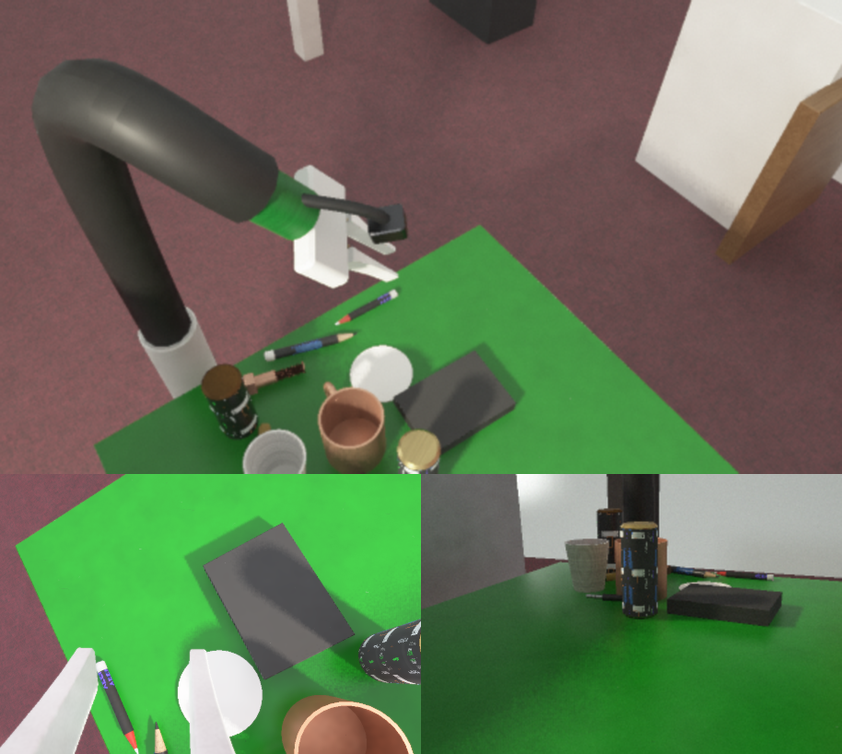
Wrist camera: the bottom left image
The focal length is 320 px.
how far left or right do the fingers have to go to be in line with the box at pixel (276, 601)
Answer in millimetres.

right: 118 mm

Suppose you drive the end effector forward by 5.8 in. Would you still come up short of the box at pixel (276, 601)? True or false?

true

